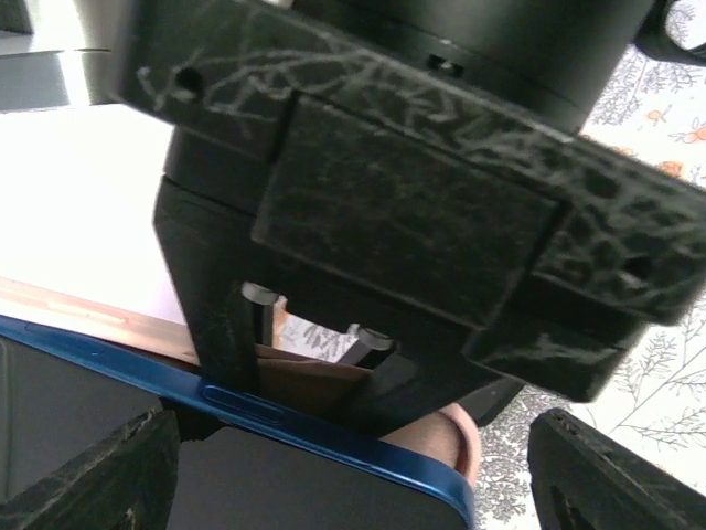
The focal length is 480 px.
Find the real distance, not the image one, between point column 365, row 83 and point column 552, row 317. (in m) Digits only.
0.03
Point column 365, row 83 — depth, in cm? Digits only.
4
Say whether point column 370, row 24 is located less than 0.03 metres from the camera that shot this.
No
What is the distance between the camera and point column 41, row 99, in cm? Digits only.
8
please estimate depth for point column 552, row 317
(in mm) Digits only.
52
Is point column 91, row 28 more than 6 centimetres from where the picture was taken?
Yes
